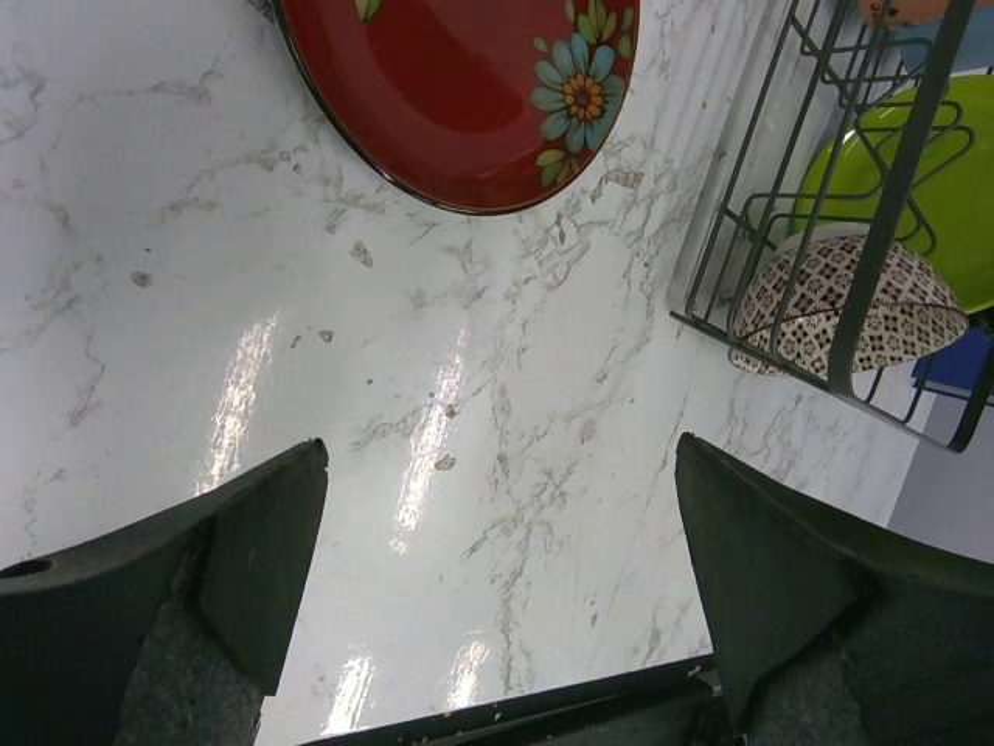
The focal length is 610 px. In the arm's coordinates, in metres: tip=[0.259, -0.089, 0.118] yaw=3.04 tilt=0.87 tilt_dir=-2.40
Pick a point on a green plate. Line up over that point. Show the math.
Green plate: pixel (954, 198)
Where the gripper would land: (323, 363)
Gap right in the image ≈ 0.351 m
Gap up in the image ≈ 0.061 m
Image right, in the arm's axes = (cos(yaw), sin(yaw)) = (cos(3.04), sin(3.04)) = (-0.995, 0.101)
Image up, in the arm's axes = (-sin(yaw), cos(yaw)) = (-0.101, -0.995)
Move = gap right * image right + gap up * image up = 0.351 * (-0.995, 0.101) + 0.061 * (-0.101, -0.995) = (-0.355, -0.025) m
Goal = tip + move = (0.259, -0.089) + (-0.355, -0.025) = (-0.096, -0.114) m
Length of the move = sqrt((-0.355)^2 + (-0.025)^2) = 0.356 m
Already lined up (within 0.02 m)? 0.356 >= 0.02, so no
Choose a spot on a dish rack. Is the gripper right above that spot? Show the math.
Dish rack: pixel (836, 50)
Where the gripper would land: (323, 363)
Gap right in the image ≈ 0.337 m
Gap up in the image ≈ 0.150 m
Image right, in the arm's axes = (cos(yaw), sin(yaw)) = (cos(3.04), sin(3.04)) = (-0.995, 0.101)
Image up, in the arm's axes = (-sin(yaw), cos(yaw)) = (-0.101, -0.995)
Move = gap right * image right + gap up * image up = 0.337 * (-0.995, 0.101) + 0.150 * (-0.101, -0.995) = (-0.350, -0.115) m
Goal = tip + move = (0.259, -0.089) + (-0.350, -0.115) = (-0.091, -0.204) m
Length of the move = sqrt((-0.350)^2 + (-0.115)^2) = 0.368 m
Lined up (within 0.02 m)? 0.368 >= 0.02, so no
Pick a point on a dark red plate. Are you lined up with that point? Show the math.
Dark red plate: pixel (477, 101)
Where the gripper would land: (323, 363)
Gap right in the image ≈ 0.066 m
Gap up in the image ≈ 0.097 m
Image right, in the arm's axes = (cos(yaw), sin(yaw)) = (cos(3.04), sin(3.04)) = (-0.995, 0.101)
Image up, in the arm's axes = (-sin(yaw), cos(yaw)) = (-0.101, -0.995)
Move = gap right * image right + gap up * image up = 0.066 * (-0.995, 0.101) + 0.097 * (-0.101, -0.995) = (-0.075, -0.090) m
Goal = tip + move = (0.259, -0.089) + (-0.075, -0.090) = (0.184, -0.179) m
Length of the move = sqrt((-0.075)^2 + (-0.090)^2) = 0.117 m
Lined up (within 0.02 m)? 0.117 >= 0.02, so no
